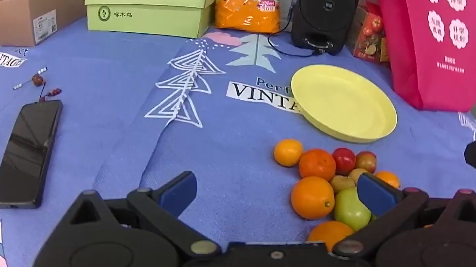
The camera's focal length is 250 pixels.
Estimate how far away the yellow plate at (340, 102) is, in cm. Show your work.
True size ≈ 18.1 cm
Opposite edges: (292, 78), (393, 129)
Size in pixels = sqrt((393 - 292)^2 + (129 - 78)^2) = 113 px
Depth = focal length * true size / size in pixels = 250 * 18.1 / 113 = 40.0 cm
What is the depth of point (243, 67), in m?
0.420
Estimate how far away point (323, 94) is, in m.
0.413
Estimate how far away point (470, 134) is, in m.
0.427
